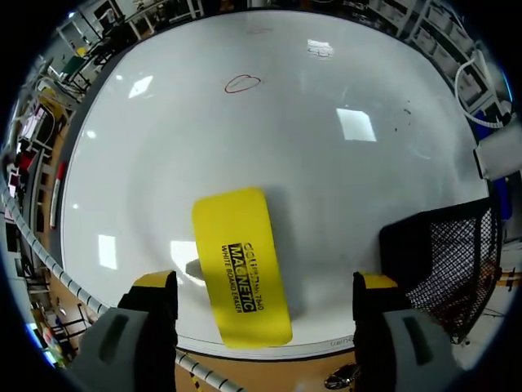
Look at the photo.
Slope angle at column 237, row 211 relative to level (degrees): 1
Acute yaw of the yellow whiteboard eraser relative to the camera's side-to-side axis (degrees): 79
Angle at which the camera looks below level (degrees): 78
